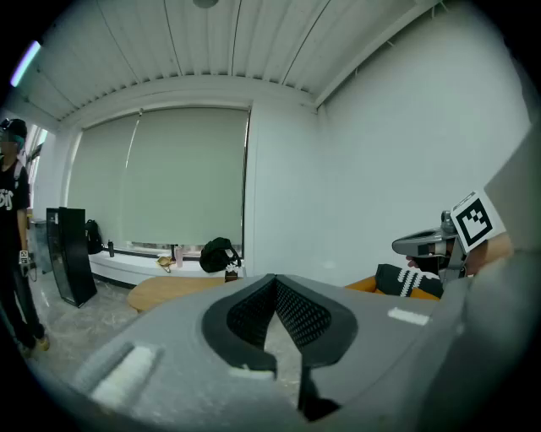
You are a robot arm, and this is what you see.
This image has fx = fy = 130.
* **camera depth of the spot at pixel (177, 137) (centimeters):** 131.6
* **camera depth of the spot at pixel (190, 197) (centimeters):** 140.7
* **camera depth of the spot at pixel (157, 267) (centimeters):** 112.1
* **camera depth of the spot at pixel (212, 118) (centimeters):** 142.3
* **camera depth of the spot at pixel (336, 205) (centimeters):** 145.5
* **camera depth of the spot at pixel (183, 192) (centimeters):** 138.2
